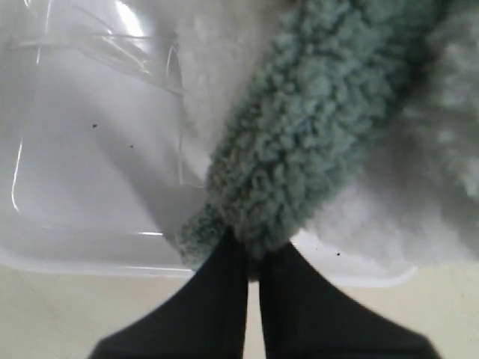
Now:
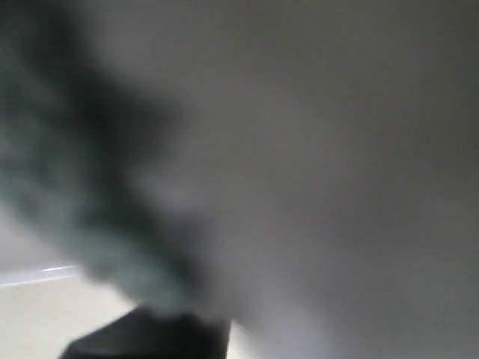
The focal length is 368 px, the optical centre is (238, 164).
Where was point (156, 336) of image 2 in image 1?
on the gripper
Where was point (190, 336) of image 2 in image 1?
on the gripper
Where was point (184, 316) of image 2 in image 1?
on the gripper
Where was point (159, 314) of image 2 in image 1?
on the gripper
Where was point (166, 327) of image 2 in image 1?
on the gripper
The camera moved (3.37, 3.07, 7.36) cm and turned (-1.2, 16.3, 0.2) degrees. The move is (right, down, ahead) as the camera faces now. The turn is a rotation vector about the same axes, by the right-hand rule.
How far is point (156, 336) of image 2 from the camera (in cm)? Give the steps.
Match in image 1: it moves with the camera, so can't triangulate
Estimated depth: about 5.8 cm
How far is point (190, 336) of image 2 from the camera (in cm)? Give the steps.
Match in image 1: it moves with the camera, so can't triangulate
Estimated depth: about 5.8 cm
